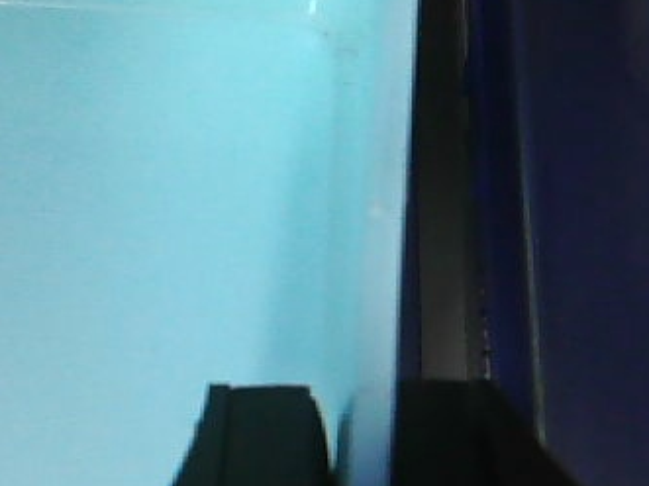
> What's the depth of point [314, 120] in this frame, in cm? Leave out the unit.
25.2
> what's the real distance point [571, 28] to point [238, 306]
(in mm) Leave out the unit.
122
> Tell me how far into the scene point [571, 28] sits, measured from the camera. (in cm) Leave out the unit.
26.3
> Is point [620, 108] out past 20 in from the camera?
No
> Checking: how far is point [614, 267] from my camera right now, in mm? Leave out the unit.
244
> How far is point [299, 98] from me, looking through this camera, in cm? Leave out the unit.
24.7
